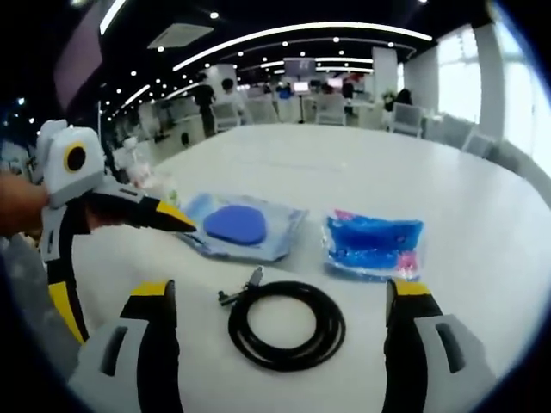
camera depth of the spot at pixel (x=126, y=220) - 147 mm
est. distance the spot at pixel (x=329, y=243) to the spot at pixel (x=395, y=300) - 144 mm
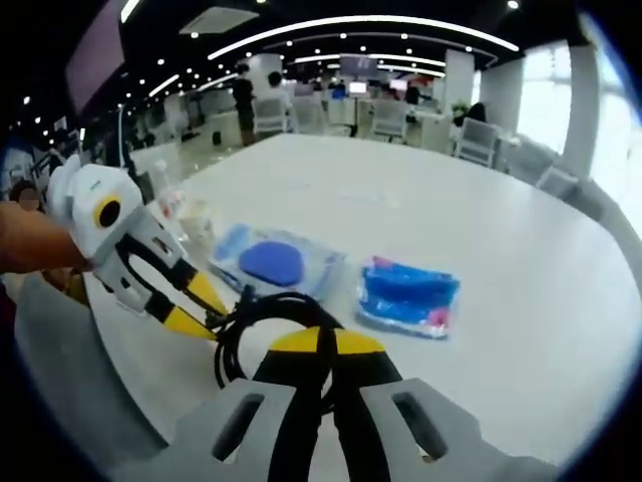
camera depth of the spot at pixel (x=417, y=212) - 442 mm
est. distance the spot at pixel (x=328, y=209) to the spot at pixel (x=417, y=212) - 200 mm
